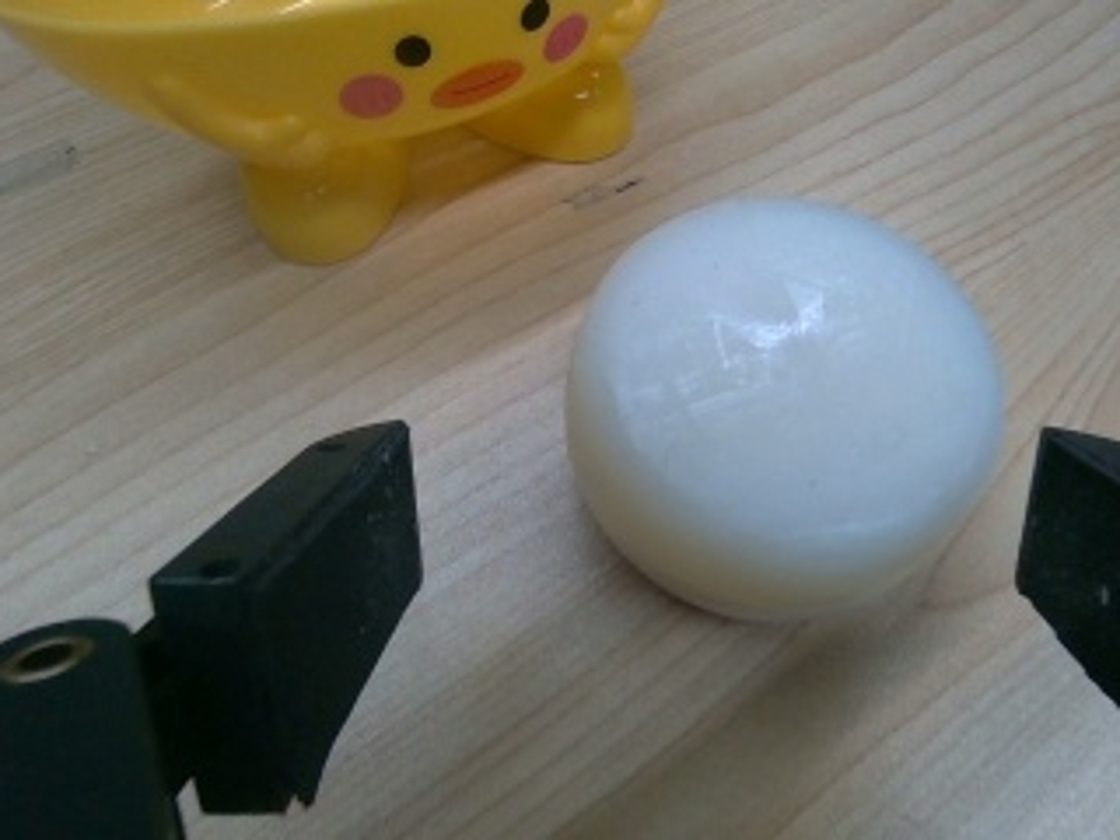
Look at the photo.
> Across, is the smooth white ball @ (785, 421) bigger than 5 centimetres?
Yes
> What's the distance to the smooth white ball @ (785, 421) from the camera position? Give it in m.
0.10 metres
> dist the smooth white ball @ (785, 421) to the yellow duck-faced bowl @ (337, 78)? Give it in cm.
9 centimetres
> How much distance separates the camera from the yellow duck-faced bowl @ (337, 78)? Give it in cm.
12 centimetres
